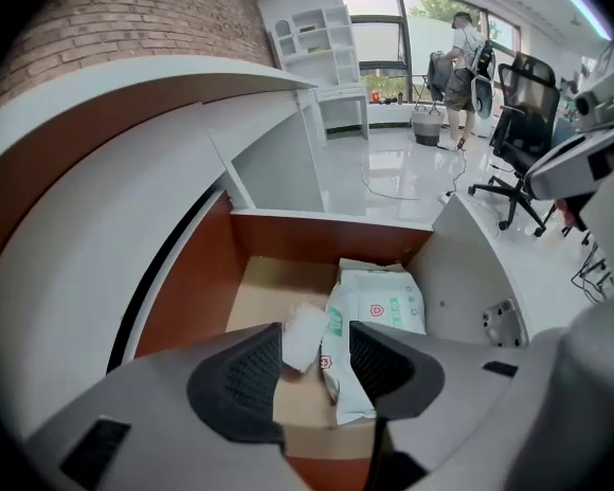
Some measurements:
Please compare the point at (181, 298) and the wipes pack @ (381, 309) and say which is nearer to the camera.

the point at (181, 298)

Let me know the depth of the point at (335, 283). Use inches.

about 9.3 in

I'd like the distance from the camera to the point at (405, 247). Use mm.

about 206 mm

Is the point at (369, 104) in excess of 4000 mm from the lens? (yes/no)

no

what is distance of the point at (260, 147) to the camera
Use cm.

about 61.1 cm

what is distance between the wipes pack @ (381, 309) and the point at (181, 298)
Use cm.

about 21.3 cm

